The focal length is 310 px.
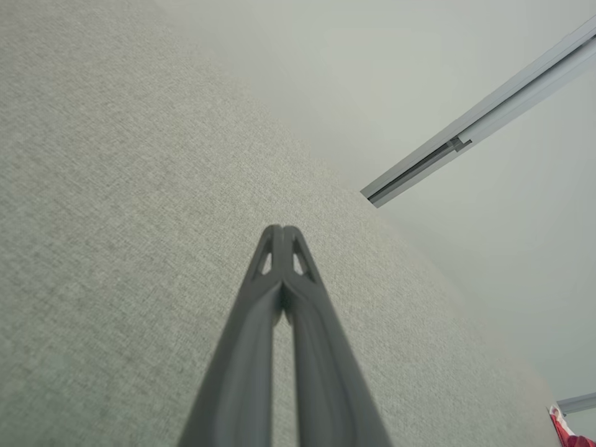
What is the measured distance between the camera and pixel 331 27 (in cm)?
56.7

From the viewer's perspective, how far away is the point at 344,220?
0.331 meters

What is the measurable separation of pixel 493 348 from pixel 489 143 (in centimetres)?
44.2

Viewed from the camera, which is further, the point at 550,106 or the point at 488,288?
the point at 488,288

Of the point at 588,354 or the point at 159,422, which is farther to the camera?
the point at 588,354

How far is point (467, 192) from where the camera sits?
28.29 inches

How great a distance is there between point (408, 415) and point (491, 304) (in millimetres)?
823

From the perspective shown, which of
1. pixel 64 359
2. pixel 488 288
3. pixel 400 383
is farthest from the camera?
pixel 488 288

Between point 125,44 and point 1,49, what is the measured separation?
0.340 ft

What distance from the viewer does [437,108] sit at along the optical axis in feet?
2.053

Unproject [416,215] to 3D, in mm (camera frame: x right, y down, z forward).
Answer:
(299, -20, 777)

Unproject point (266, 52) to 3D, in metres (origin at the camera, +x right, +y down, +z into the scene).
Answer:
(-0.065, -0.350, 0.609)

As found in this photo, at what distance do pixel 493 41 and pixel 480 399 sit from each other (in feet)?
1.926

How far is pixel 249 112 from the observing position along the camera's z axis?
1.086 ft

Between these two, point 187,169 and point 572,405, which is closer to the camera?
point 187,169

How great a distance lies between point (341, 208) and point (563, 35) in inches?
21.88

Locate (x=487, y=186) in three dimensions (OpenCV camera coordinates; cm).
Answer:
(43.5, -8.5, 70.3)

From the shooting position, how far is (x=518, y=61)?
556 millimetres

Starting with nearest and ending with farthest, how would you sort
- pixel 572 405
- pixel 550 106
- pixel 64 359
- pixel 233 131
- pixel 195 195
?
pixel 64 359
pixel 195 195
pixel 233 131
pixel 550 106
pixel 572 405

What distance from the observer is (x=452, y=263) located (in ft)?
2.734

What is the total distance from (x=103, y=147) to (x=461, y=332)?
398 millimetres

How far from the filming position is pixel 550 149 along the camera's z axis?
63.3 centimetres

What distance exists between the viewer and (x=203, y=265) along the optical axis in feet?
0.573
